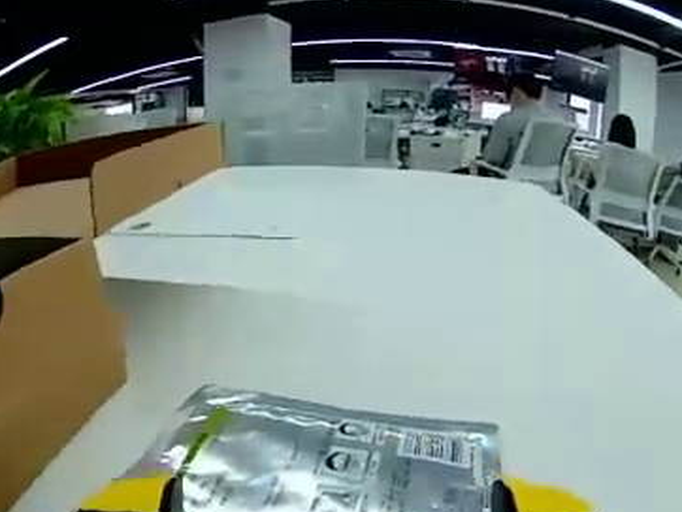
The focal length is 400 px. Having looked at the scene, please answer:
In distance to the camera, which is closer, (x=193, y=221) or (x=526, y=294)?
(x=526, y=294)

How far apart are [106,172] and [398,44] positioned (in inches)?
233.34

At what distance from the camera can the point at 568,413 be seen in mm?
182

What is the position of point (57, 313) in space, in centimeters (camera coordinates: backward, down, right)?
(-15.0, 2.3, -13.2)

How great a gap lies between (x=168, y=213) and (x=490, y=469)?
1.887 feet

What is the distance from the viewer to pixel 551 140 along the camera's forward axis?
6.696ft

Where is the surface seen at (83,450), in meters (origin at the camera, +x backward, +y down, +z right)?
(-0.150, 0.094, -0.129)

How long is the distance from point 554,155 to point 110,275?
2383 millimetres

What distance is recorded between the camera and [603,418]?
0.174 meters

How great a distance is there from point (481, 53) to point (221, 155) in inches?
130.13

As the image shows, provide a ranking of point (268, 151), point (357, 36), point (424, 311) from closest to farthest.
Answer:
point (424, 311) → point (268, 151) → point (357, 36)

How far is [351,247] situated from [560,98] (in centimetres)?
336.9

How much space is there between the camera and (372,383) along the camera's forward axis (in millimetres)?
213

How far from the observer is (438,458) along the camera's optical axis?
0.159 metres

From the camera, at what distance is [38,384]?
136 millimetres

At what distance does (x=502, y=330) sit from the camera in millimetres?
266

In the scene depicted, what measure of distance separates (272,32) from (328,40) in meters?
0.848

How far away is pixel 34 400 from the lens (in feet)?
0.433

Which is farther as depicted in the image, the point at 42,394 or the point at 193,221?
the point at 193,221

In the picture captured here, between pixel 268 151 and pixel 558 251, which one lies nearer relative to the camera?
pixel 558 251

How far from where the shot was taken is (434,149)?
2.801 meters

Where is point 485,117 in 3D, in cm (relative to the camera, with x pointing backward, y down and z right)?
(-308.1, -119.8, 121.7)

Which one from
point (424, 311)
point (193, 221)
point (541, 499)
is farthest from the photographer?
point (193, 221)
